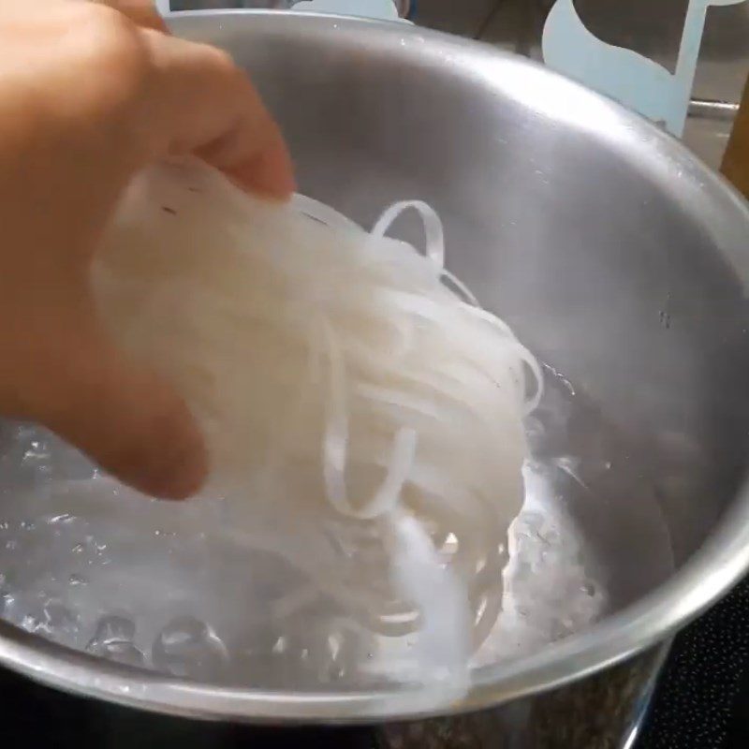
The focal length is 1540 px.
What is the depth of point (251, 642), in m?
0.46
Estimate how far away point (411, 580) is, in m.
0.42
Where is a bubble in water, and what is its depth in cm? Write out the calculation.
Position in the image: (189, 649)
Edge pixels: (154, 641), (227, 658)
Size in pixels = sqrt((227 - 154)^2 + (658 - 641)^2) = 75 px
Real size ≈ 2.2 cm
Depth = focal length * real size / size in pixels = 1540 * 2.2 / 75 = 45.2 cm
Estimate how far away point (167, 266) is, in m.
0.42
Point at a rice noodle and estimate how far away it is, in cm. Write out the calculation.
Position in the image: (335, 395)
Edge pixels: (155, 167), (500, 605)
Size in pixels = sqrt((500 - 155)^2 + (605 - 167)^2) = 558 px
Real size ≈ 15.4 cm
Depth = focal length * real size / size in pixels = 1540 * 15.4 / 558 = 42.5 cm
